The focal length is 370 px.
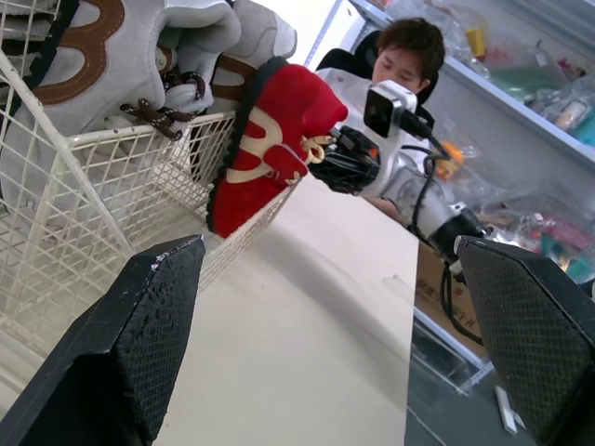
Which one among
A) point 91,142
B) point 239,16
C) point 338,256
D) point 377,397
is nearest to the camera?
point 91,142

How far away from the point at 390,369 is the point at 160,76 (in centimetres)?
35.8

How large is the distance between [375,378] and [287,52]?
314mm

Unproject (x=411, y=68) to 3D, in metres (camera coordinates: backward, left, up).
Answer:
(-0.944, -0.290, 0.398)

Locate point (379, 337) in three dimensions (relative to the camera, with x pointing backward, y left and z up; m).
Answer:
(-0.434, -0.096, -0.137)

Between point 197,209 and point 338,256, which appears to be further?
point 338,256

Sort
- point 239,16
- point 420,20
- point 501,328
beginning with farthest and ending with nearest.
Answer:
point 420,20
point 239,16
point 501,328

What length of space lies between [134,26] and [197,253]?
125 mm

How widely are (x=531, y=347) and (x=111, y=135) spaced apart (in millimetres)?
175

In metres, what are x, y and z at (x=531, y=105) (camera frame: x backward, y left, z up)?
(-1.444, -0.922, 0.464)

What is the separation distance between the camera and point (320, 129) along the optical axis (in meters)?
0.26

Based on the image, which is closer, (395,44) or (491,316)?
(491,316)

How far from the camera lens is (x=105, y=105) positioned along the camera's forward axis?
6.57 inches

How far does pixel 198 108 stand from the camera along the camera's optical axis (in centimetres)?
19.9

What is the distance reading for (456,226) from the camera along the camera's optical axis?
1.318ft

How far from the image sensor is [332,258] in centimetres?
52.1

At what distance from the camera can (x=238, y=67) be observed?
26.3 centimetres

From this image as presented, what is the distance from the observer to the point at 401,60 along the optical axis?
948mm

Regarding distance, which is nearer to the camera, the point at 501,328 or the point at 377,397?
the point at 501,328

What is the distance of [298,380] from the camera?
31.3 centimetres

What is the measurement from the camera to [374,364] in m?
0.39

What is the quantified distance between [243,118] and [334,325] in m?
0.24

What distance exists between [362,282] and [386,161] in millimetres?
194
